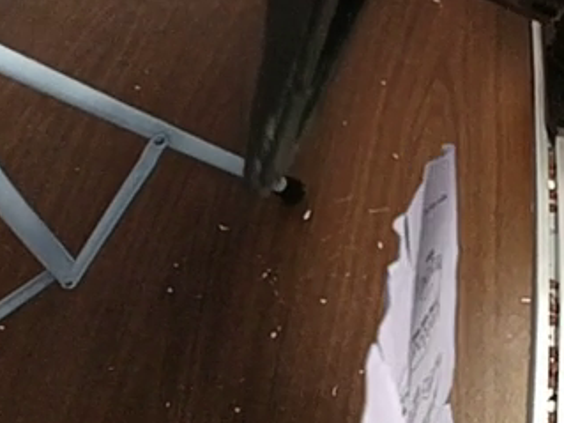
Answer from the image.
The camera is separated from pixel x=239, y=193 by 50.1 centimetres.
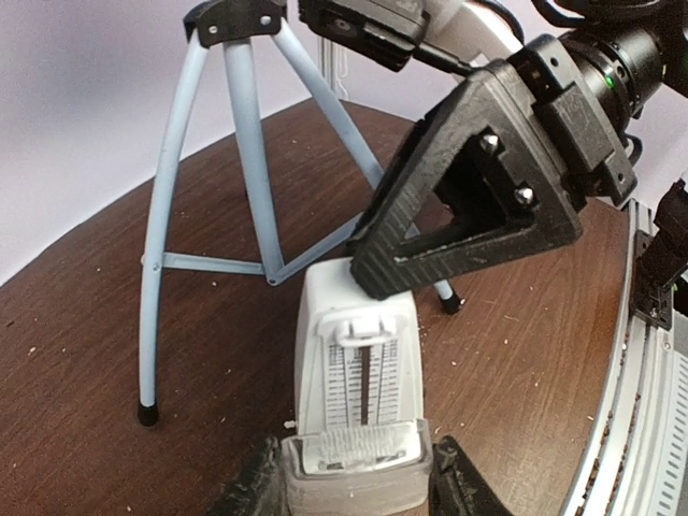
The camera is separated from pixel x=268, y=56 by 64.0 centimetres.
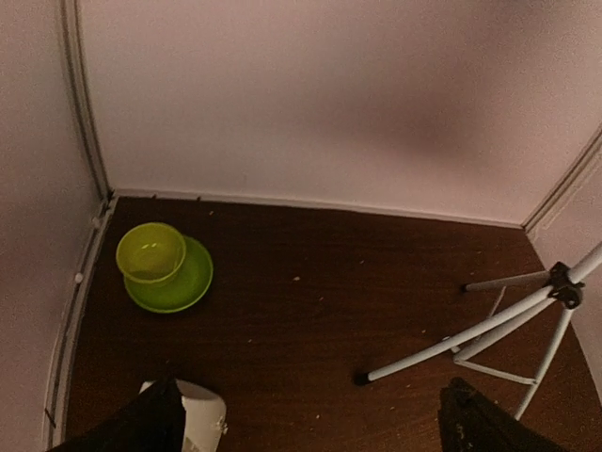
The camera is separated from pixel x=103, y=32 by 35.0 centimetres.
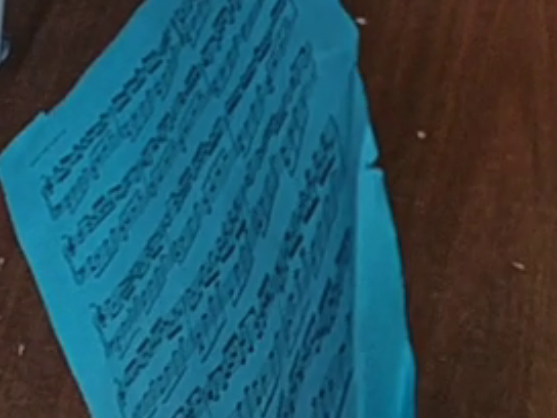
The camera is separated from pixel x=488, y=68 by 25.4 centimetres.
